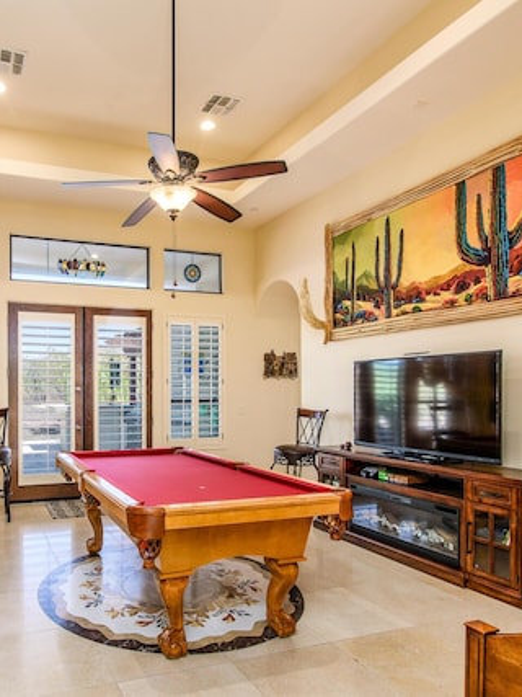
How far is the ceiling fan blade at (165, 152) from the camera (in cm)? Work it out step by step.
Edges: (160, 133), (175, 173)
Actual size ~ 28.5 cm
Apparent size = sqrt((175 - 160)**2 + (173 - 133)**2) = 43 px
Focal length ~ 550 px
Depth = focal length * actual size / apparent size = 550 * 28.5 / 43 = 364.5 cm
